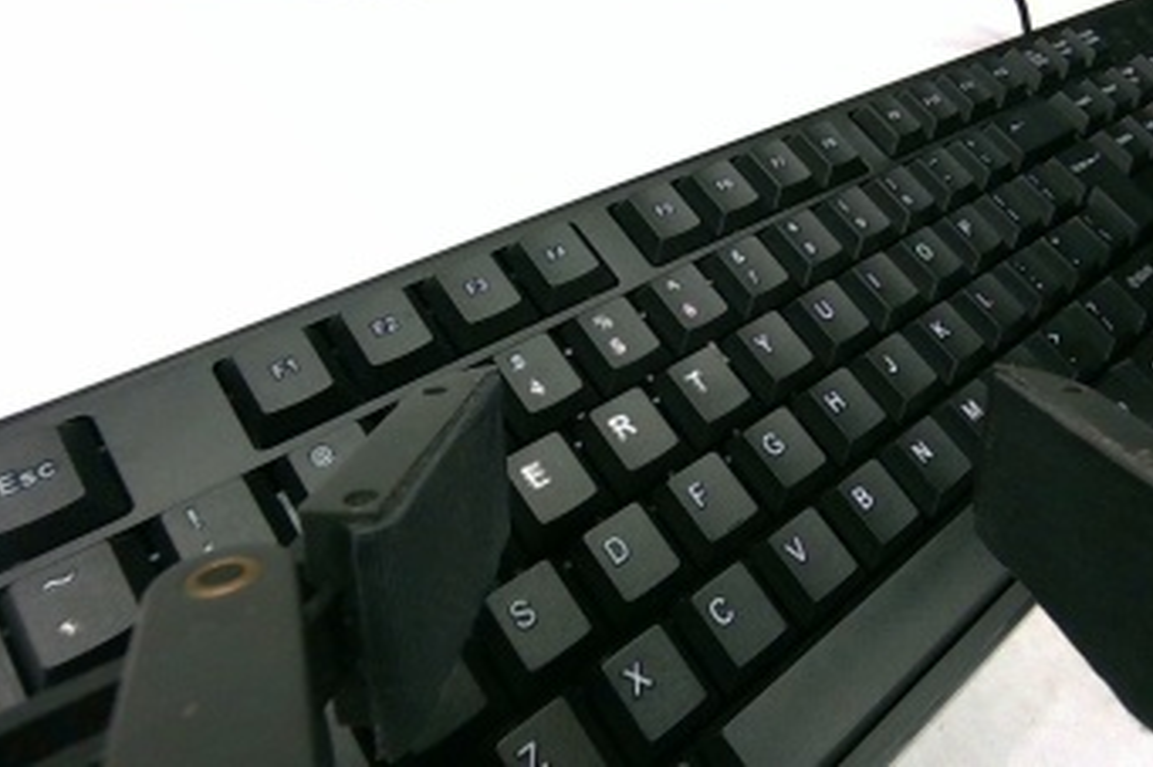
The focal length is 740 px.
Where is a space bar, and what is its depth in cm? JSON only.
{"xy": [843, 684], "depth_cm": 12.7}
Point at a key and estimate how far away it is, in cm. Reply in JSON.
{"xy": [72, 606], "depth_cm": 10.3}
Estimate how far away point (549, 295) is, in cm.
15.0
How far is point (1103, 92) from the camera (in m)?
0.251
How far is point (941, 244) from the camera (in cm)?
18.8
